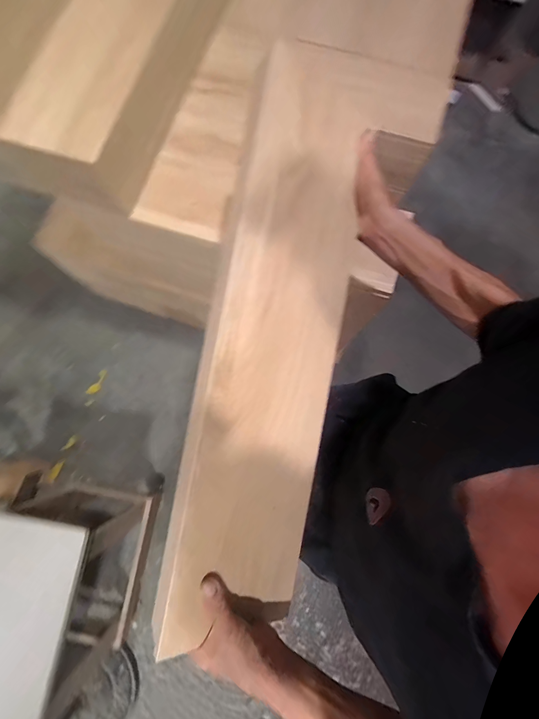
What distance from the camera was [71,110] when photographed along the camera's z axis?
564mm

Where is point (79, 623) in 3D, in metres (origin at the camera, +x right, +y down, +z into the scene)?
(-0.754, 1.050, 1.232)

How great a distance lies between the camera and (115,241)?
29.74 inches

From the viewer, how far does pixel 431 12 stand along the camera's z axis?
0.800m

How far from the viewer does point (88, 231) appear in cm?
76.0

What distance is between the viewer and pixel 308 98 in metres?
0.370

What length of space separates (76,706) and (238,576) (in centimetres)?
137.7

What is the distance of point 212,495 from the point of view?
35.8 cm

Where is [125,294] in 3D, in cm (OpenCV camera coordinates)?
(-55.2, -24.8, 118.5)

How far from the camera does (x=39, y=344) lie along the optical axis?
4.825 ft

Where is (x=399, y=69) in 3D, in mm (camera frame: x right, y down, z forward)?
(280, -621, 664)

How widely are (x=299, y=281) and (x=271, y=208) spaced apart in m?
0.091

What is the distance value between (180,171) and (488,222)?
5.862 feet

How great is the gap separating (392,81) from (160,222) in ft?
1.933

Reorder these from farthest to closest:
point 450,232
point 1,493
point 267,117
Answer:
point 450,232 → point 1,493 → point 267,117

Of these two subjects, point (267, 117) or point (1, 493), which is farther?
point (1, 493)

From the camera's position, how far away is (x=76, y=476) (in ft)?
4.160

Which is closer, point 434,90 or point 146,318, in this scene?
point 434,90

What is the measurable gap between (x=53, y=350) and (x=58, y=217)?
966 mm

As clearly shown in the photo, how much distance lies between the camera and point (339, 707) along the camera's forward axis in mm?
331

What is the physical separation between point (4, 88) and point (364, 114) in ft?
2.345

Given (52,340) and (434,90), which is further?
(52,340)

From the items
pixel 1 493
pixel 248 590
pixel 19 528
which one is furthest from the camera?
pixel 1 493
